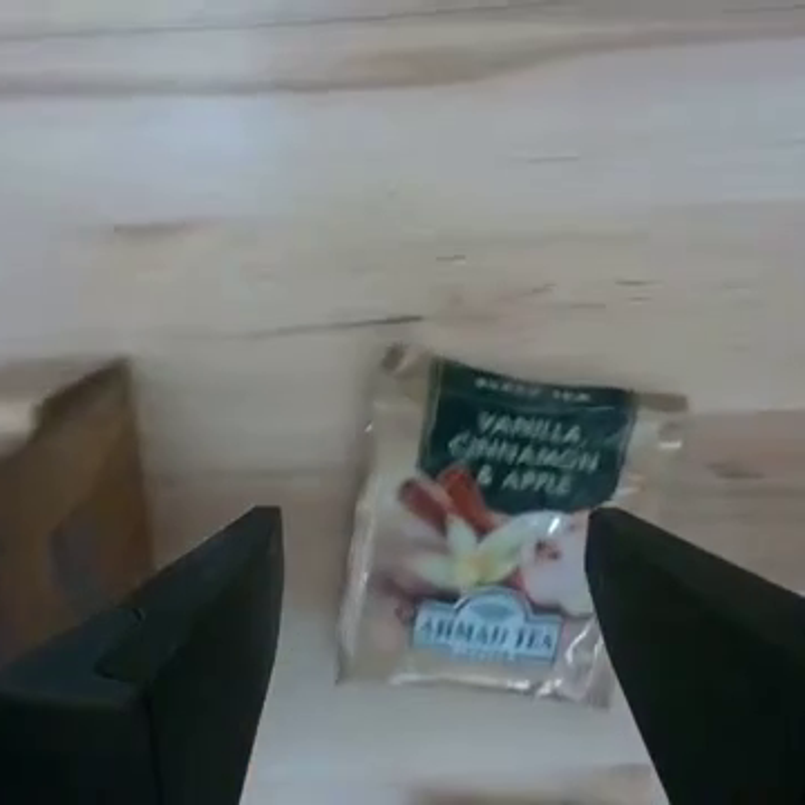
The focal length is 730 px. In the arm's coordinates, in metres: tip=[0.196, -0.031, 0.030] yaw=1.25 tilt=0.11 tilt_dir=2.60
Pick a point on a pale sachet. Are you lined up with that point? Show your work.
Pale sachet: pixel (510, 526)
Spot straight below the gripper: (413, 438)
Error right in the image ≈ 0.021 m
Error up in the image ≈ -0.018 m
Image right, in the arm's axes = (cos(yaw), sin(yaw)) = (cos(1.25), sin(1.25)) = (0.315, 0.949)
Image up, in the arm's axes = (-sin(yaw), cos(yaw)) = (-0.949, 0.315)
Move = error right × image right + error up × image up = 0.021 × (0.315, 0.949) + (-0.018) × (-0.949, 0.315) = (0.024, 0.014) m
Goal = tip + move = (0.196, -0.031) + (0.024, 0.014) = (0.220, -0.017) m
Length of the move = √(0.024² + 0.014²) = 0.028 m
Lined up (within 0.02 m)? 0.028 ≥ 0.02, so no
